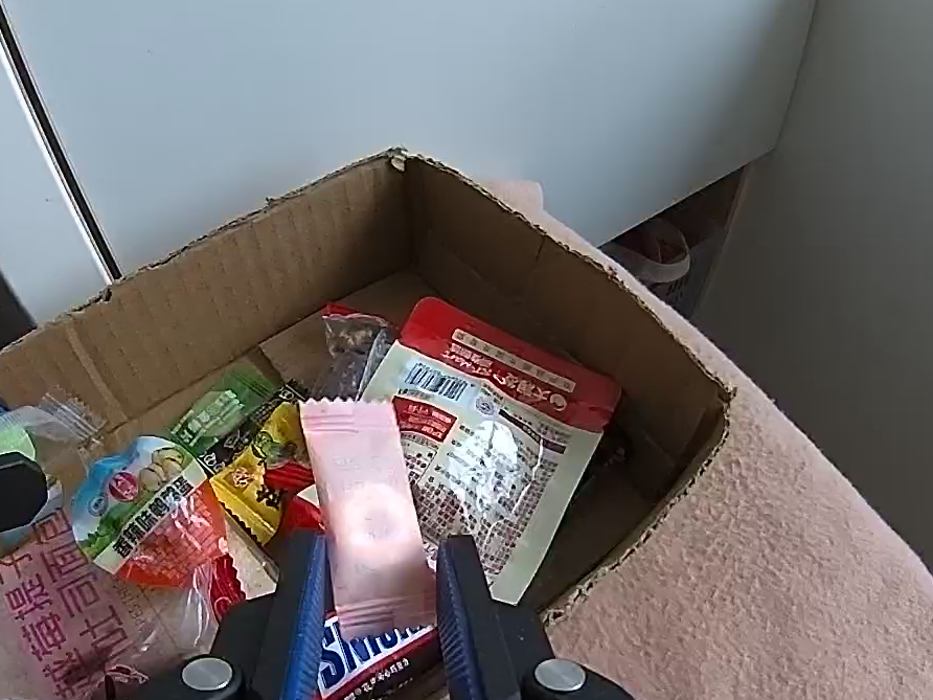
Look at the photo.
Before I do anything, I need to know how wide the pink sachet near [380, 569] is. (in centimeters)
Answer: Close to 1.8 cm.
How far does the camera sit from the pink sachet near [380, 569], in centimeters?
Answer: Maybe 12.4 cm.
